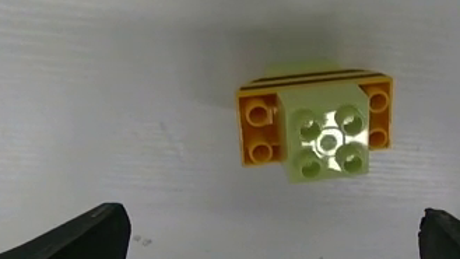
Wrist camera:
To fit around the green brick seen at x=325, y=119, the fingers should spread 3.3 cm.
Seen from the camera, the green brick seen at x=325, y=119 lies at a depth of 20.1 cm.
